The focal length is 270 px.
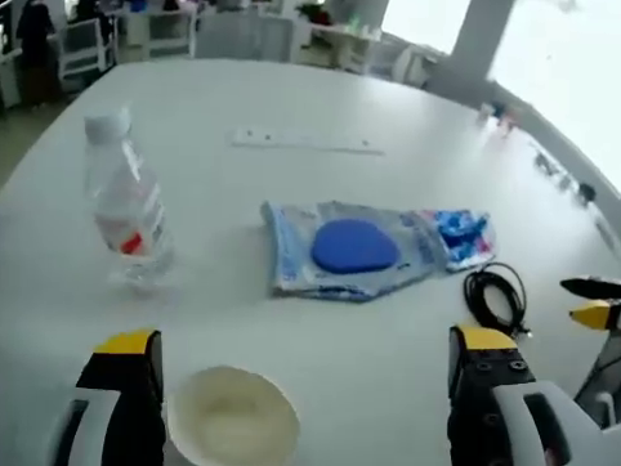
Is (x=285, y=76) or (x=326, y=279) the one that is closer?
(x=326, y=279)

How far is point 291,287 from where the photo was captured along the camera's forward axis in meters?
0.264

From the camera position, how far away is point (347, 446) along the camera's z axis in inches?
7.09

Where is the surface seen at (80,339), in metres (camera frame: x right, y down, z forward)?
(-0.215, 0.106, 0.176)

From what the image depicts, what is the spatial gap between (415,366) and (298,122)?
47.7cm

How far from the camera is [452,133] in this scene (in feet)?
2.446

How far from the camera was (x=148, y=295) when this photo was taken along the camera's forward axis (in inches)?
9.07

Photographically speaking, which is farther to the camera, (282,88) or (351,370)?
(282,88)

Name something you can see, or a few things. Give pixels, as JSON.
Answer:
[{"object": "clear water bottle", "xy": [125, 204]}]

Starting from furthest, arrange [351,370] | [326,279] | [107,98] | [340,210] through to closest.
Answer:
[107,98] → [340,210] → [326,279] → [351,370]

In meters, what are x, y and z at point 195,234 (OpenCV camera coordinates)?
(-0.131, 0.003, 0.292)

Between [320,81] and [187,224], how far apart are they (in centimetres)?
68.1

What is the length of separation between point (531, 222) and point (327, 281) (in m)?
0.573

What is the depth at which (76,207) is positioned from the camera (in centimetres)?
26.7

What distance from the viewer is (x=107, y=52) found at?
1.576 metres

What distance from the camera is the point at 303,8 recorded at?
257.9 centimetres

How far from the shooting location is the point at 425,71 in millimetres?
2454

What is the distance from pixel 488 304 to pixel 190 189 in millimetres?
440
